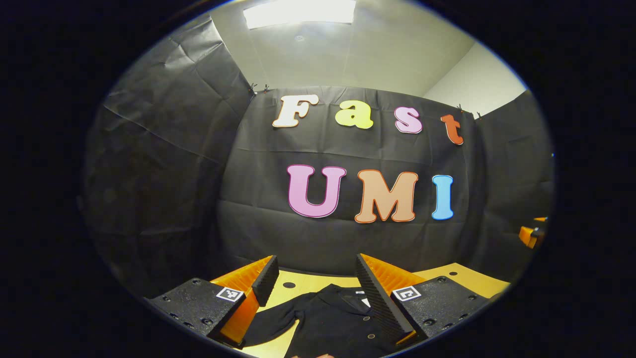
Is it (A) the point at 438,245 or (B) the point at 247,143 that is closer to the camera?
(A) the point at 438,245

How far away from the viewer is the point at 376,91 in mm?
905

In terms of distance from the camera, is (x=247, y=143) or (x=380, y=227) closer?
(x=380, y=227)

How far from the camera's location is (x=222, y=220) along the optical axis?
763mm

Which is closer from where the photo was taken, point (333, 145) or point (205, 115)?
point (205, 115)

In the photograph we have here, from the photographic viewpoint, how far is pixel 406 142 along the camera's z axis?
768mm

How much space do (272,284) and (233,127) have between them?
40.00 inches

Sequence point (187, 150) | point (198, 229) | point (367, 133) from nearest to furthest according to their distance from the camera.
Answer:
point (187, 150) → point (198, 229) → point (367, 133)

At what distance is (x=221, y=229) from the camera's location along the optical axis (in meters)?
0.751

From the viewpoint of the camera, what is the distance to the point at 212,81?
0.481m

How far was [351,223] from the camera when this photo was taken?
0.716 m

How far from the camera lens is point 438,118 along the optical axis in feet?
2.542

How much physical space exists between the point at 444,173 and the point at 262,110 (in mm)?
1265

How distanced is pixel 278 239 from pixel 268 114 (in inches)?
35.12

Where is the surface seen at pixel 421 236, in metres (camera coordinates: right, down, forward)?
(0.528, 0.324, 0.624)

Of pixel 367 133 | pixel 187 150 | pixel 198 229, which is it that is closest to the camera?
pixel 187 150

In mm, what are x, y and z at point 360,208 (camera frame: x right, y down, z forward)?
(206, 150, 727)

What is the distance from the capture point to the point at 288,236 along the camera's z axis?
2.387 feet

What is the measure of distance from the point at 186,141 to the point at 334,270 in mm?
962

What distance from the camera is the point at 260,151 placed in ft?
2.880

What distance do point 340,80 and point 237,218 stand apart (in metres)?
2.487

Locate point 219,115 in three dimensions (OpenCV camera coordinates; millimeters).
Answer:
(-528, -400, 654)

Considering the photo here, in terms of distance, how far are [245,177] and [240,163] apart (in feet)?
0.373
